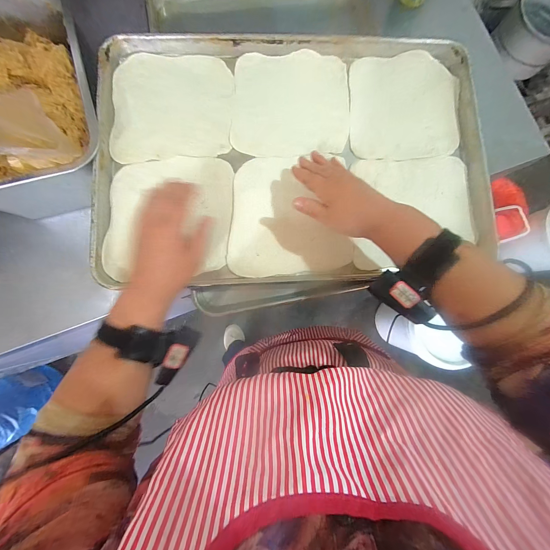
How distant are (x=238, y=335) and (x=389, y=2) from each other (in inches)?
48.73

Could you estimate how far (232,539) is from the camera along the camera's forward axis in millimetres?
144

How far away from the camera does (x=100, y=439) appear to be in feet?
0.826

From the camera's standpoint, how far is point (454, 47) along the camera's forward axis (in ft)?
1.392

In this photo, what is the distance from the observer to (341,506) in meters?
0.150

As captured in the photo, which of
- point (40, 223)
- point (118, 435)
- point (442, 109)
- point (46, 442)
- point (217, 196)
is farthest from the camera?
point (40, 223)

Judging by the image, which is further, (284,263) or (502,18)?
(502,18)

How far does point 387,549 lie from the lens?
13.1 centimetres

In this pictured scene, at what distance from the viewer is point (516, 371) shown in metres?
0.229

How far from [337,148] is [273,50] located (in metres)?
0.198

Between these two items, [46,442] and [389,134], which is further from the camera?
[389,134]

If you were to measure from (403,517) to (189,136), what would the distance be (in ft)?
1.619

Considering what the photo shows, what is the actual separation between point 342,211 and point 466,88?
0.363m

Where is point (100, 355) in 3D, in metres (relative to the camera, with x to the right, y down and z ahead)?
(-0.178, 0.082, 0.255)

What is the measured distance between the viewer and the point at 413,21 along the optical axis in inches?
25.60

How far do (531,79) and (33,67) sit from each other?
5.592 feet

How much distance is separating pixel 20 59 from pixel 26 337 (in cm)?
53.1

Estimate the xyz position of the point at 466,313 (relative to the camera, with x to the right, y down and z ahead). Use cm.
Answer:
(19.4, 3.9, 25.4)

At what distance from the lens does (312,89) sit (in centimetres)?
42.3

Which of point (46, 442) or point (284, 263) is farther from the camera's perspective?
point (284, 263)

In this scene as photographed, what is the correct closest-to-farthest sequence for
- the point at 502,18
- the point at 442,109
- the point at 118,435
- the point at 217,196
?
the point at 118,435, the point at 217,196, the point at 442,109, the point at 502,18

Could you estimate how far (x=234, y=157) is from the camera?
0.401 meters

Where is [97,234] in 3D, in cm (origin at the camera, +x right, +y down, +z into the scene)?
(-25.4, -5.9, 35.7)
